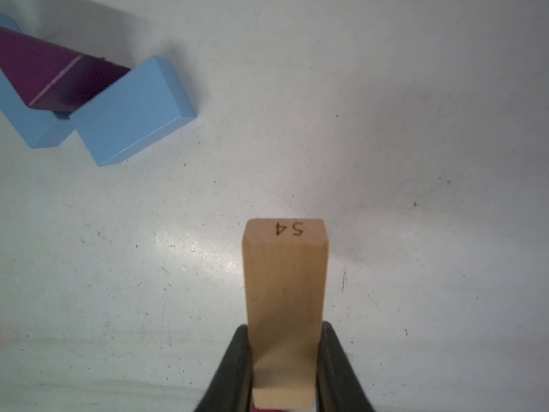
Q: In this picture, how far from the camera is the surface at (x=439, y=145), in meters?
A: I'd estimate 0.113 m.
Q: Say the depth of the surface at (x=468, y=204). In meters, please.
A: I'd say 0.118 m.
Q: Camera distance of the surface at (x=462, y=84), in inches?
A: It's about 4.1 in away.
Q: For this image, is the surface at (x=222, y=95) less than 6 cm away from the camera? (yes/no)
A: no
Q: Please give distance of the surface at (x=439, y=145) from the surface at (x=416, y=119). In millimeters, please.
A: Around 17 mm.
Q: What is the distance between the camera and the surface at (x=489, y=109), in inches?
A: Maybe 4.1 in.
